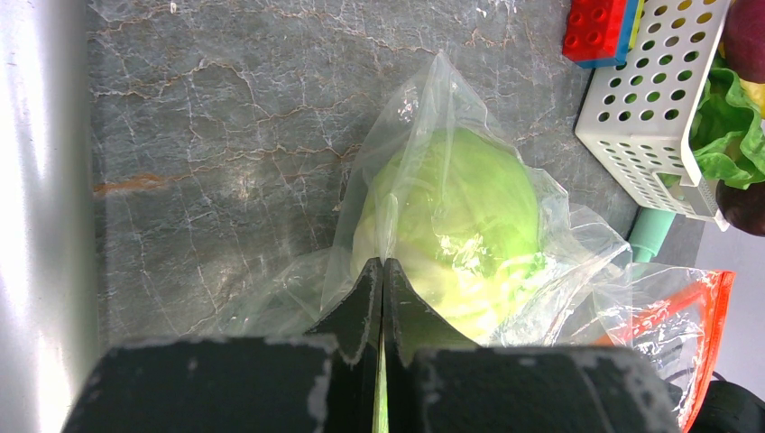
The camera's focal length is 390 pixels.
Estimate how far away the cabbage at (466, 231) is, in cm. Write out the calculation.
True size ≈ 8.0 cm
Opposite edges: (372, 180), (534, 269)
Size in the image = √((534 − 372)² + (269 − 180)²) = 185 px
Depth = focal length × true size ÷ size in the image = 390 × 8.0 ÷ 185 = 16.9 cm
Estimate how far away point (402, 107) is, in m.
0.212
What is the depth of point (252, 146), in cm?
16.8
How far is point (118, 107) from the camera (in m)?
0.136
